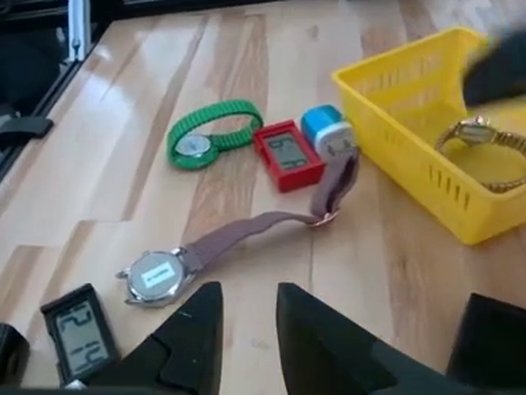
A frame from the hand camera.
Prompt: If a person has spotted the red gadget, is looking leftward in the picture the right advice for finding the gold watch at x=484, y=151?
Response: No

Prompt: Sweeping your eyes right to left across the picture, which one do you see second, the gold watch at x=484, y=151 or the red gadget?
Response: The red gadget

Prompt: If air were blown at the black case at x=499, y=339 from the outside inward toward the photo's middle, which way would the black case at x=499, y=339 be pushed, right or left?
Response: Left

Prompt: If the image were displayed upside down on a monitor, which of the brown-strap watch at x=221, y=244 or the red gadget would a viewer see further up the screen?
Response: The brown-strap watch

